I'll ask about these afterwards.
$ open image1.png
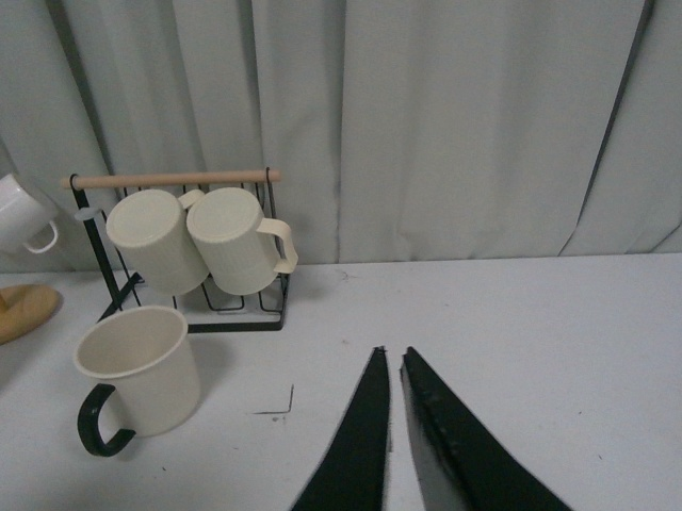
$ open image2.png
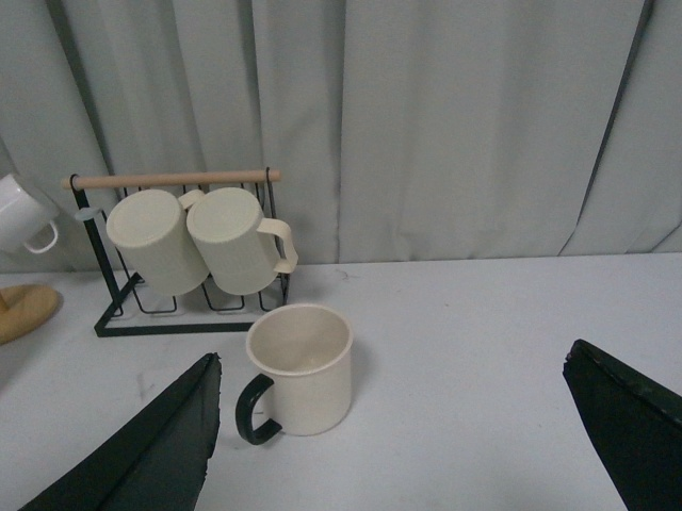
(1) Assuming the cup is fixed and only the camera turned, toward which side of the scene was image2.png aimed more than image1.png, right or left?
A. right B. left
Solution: B
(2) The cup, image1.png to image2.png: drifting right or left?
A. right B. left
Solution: A
